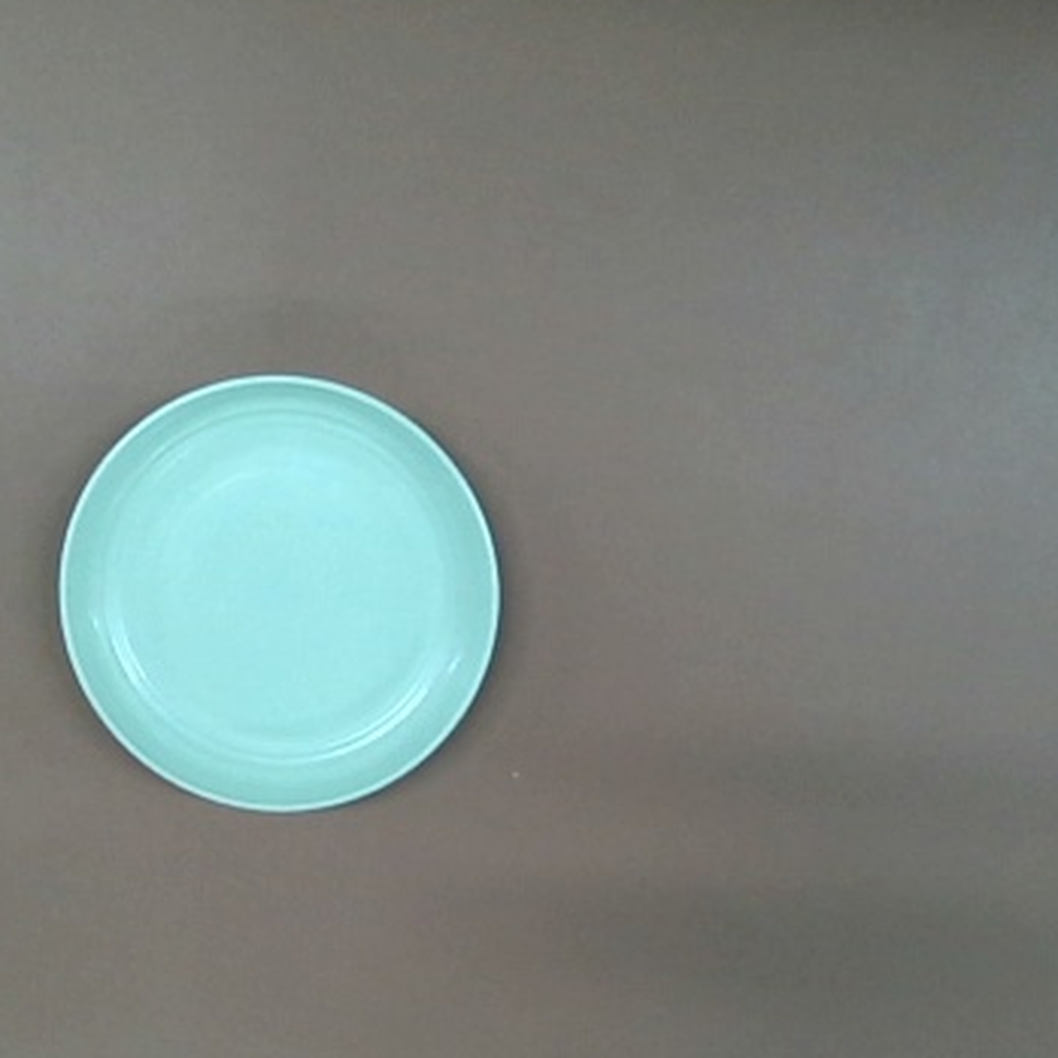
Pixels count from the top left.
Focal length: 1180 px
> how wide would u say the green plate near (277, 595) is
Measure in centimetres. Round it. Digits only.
20
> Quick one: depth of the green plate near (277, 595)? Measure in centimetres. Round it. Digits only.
55
